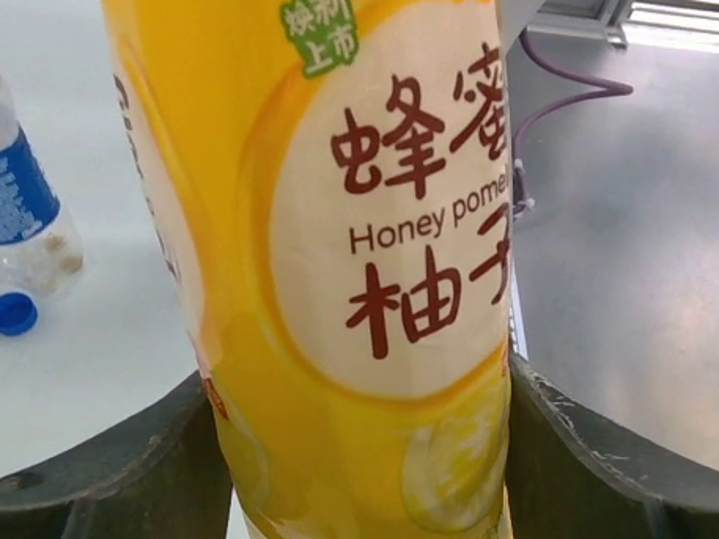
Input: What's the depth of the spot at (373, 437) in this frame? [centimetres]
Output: Depth: 10.3 centimetres.
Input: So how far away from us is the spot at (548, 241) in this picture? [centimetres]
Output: Close to 53.7 centimetres.
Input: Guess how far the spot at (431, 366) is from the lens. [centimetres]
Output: I'd estimate 9.9 centimetres.
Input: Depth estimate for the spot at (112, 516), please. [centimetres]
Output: The camera is 7.2 centimetres from the spot at (112, 516).
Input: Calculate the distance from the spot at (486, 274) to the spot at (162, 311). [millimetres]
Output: Around 403 millimetres.
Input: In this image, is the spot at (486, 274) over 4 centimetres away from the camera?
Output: Yep.
